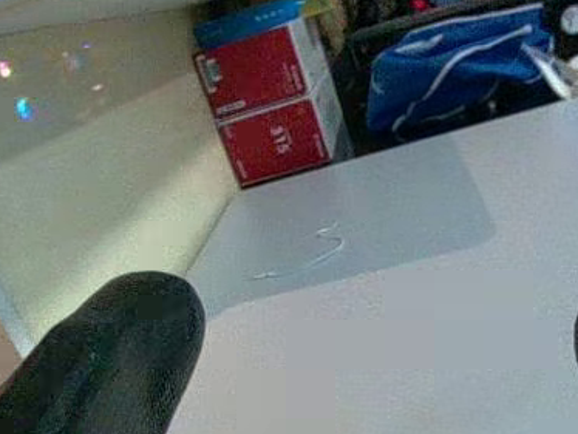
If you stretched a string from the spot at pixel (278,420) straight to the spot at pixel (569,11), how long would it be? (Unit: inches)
approximately 40.3 inches
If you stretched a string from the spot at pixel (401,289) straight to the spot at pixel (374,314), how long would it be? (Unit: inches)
approximately 1.4 inches
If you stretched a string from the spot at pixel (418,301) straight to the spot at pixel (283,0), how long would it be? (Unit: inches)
approximately 24.3 inches
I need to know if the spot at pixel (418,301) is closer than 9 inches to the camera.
nope
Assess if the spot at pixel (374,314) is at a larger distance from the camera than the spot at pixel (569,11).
nope
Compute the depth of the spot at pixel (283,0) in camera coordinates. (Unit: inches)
approximately 36.6 inches
